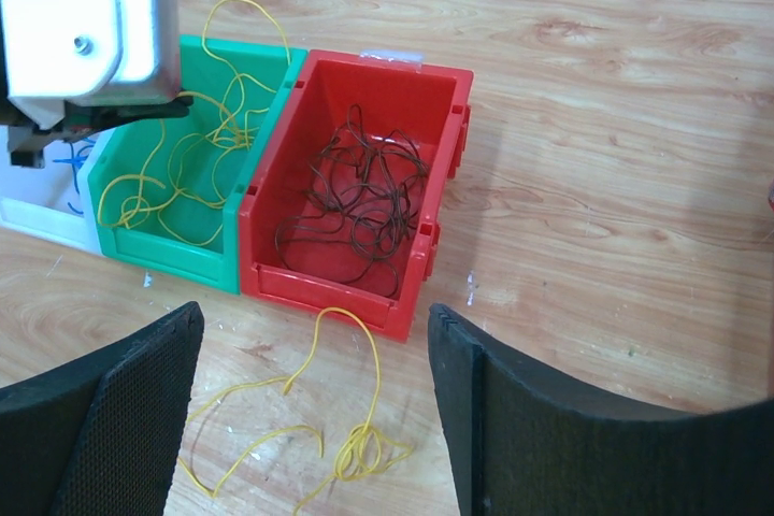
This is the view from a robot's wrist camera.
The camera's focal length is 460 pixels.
Prompt: Down or up: in the picture, where is the green plastic bin at pixel (x=143, y=246) compared with the red plastic bin at pixel (x=413, y=99)?
Response: down

Prompt: Across the image, toward the green plastic bin at pixel (x=143, y=246), which way does the red plastic bin at pixel (x=413, y=99) need to go? Left or right?
Response: left

Prompt: Is 7.2 cm of forward travel enough to carry the fingertips beyond the point where they line up with the green plastic bin at pixel (x=143, y=246)? (Y/N)
Response: N

